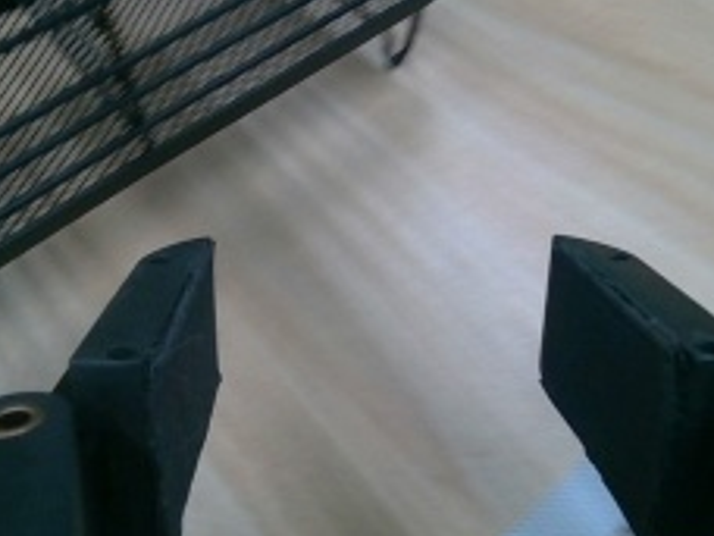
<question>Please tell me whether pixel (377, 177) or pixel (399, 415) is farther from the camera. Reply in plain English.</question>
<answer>Pixel (377, 177) is further away.</answer>
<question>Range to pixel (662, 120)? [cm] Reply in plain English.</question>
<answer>Maybe 20 cm.</answer>
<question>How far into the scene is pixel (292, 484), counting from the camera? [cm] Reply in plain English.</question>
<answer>Its depth is about 15 cm.</answer>
